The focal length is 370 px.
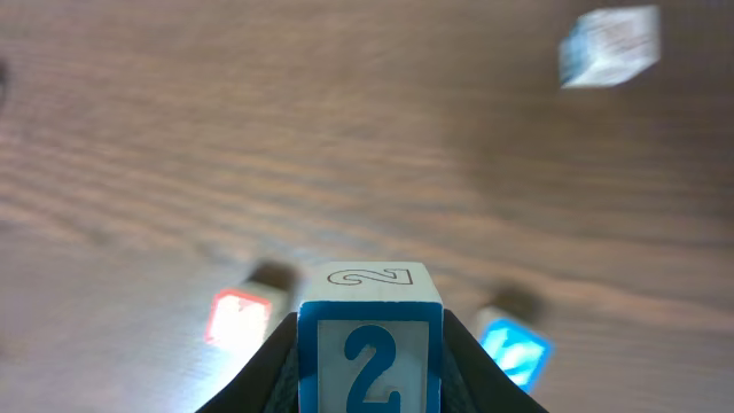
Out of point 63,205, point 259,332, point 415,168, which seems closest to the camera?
point 259,332

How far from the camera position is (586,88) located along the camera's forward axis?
0.715 ft

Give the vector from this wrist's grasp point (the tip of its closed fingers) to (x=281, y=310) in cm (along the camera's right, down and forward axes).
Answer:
(-5.1, 3.1, 13.7)

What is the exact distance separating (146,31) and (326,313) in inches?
10.87

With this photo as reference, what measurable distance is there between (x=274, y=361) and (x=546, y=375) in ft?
0.65

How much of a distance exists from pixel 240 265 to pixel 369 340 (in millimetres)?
184

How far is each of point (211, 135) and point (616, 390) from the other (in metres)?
0.29

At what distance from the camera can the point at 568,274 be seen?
0.21 m

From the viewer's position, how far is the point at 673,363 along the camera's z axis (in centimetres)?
20.3

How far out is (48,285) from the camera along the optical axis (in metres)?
0.26

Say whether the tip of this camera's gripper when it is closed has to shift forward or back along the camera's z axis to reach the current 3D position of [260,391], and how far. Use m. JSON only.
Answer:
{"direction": "back", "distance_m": 0.033}

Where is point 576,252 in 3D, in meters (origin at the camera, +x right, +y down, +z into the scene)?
(0.123, 0.028, 0.213)

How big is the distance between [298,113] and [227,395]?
203 millimetres

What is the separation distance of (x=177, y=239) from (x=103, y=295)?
6.7cm

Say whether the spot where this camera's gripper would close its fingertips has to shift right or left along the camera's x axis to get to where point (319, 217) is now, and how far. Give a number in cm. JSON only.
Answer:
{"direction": "left", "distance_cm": 2.7}

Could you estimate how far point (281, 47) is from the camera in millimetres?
246

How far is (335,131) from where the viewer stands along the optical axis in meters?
0.24

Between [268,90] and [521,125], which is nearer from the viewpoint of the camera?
[521,125]

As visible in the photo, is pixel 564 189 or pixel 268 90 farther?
pixel 268 90

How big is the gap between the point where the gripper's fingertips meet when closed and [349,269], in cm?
1.9

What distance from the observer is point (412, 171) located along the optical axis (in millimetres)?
229

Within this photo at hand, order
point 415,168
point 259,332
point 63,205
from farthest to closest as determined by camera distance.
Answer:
point 63,205 → point 415,168 → point 259,332

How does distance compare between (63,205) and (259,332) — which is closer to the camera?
(259,332)

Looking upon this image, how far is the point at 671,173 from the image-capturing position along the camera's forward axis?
0.21 meters

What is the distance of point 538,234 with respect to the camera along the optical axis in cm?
21.6

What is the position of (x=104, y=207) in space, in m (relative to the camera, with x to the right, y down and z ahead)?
(-0.180, 0.002, 0.256)

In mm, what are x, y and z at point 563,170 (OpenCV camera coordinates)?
(117, -20, 217)
